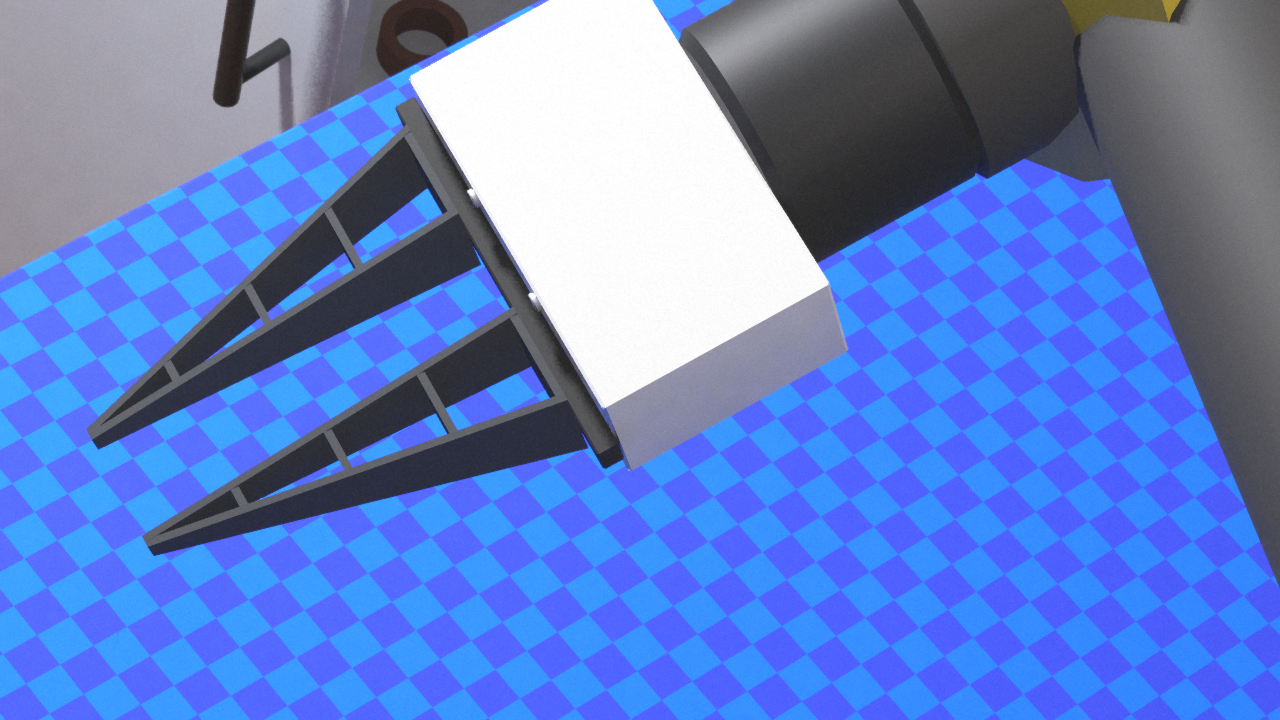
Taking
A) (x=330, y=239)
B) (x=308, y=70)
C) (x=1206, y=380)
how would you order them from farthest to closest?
(x=308, y=70)
(x=330, y=239)
(x=1206, y=380)

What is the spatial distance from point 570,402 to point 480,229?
0.06 meters

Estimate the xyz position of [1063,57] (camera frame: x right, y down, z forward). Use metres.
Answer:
(0.104, -0.075, 1.124)

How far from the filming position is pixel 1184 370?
148.1 centimetres

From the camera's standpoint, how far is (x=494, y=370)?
44.94 inches

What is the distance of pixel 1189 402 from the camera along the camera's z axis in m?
1.47

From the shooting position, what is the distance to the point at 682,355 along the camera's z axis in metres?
1.11

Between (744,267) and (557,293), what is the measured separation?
1.83 inches

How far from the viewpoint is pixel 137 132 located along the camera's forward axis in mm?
1970

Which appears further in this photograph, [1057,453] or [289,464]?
[1057,453]

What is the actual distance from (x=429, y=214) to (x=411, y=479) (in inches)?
13.57

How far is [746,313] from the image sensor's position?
110.8cm

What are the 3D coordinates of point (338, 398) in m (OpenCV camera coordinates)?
(-0.094, 0.012, 1.418)

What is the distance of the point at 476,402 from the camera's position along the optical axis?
56.13 inches

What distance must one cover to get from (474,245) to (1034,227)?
39.7cm

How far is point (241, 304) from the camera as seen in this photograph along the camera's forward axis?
3.773ft

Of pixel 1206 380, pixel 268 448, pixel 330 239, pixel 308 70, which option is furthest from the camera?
pixel 308 70

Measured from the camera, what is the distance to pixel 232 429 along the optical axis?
1.40 m

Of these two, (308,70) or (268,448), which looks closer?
(268,448)

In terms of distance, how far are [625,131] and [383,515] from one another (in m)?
0.29

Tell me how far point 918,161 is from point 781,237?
4.1 cm

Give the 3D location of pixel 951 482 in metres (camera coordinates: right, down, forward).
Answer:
(0.098, 0.039, 1.440)

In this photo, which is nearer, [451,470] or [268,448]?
[451,470]
